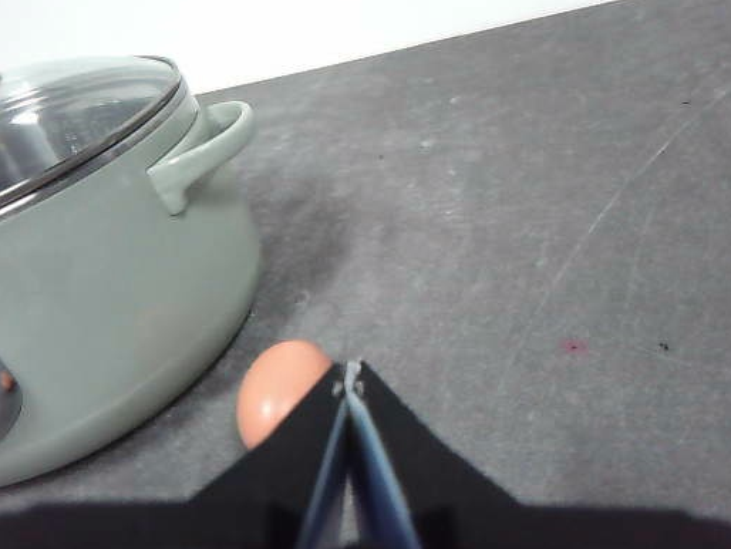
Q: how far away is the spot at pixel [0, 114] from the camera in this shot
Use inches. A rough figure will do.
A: 13 inches
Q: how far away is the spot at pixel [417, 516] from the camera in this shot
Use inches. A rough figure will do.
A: 3 inches
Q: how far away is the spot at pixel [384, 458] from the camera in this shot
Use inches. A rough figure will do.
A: 4 inches
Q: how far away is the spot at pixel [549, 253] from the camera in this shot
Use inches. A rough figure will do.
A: 14 inches
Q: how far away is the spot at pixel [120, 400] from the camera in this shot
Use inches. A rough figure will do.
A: 11 inches
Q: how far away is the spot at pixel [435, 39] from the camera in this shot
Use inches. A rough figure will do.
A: 29 inches
